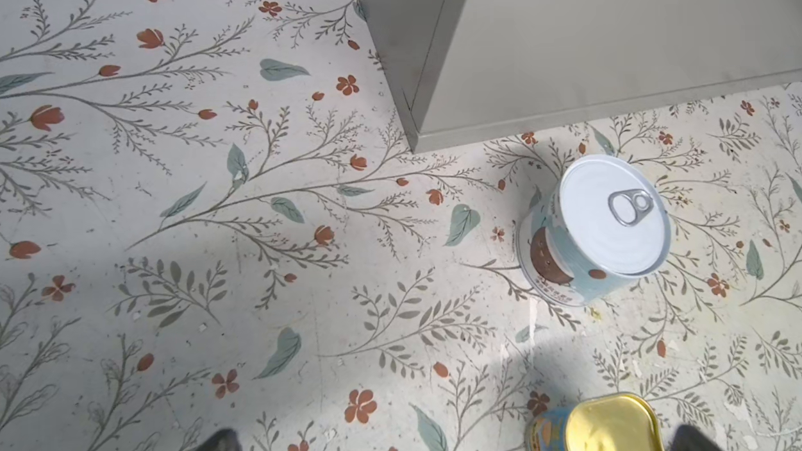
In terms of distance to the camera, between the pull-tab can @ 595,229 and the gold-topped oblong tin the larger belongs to the pull-tab can.
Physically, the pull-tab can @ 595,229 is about 9.5 cm in length.
